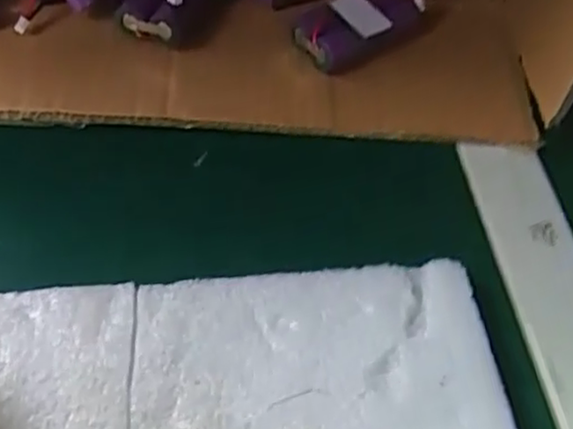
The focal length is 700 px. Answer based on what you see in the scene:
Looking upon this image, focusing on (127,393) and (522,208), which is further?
(522,208)

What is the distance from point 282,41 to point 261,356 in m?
0.185

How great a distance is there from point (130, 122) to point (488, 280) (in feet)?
0.610

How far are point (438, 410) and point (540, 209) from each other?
0.125 metres

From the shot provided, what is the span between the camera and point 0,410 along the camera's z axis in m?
0.251

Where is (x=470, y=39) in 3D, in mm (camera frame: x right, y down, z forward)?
(108, -102, 416)

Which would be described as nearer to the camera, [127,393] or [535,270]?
[127,393]

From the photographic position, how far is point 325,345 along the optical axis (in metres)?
0.278

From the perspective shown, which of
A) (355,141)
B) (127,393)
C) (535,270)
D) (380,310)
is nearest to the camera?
(127,393)

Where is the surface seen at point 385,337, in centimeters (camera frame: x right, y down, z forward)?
(4.0, 4.9, 28.0)

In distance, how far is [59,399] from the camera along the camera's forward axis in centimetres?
25.5

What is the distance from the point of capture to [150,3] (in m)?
0.365

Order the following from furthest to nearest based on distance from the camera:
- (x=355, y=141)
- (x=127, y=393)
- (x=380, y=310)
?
(x=355, y=141), (x=380, y=310), (x=127, y=393)

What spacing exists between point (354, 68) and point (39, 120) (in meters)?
0.163

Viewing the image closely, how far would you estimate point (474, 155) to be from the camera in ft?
1.178

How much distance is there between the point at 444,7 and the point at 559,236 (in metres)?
0.157

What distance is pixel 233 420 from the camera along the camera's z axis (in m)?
0.256

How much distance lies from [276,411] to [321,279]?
6.3 centimetres

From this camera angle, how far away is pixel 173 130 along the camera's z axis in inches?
13.79

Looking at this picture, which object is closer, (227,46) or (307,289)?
(307,289)

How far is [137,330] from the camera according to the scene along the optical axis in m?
0.276

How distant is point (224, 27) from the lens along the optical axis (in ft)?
1.259

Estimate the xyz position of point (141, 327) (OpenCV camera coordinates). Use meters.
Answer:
(-0.058, 0.045, 0.276)
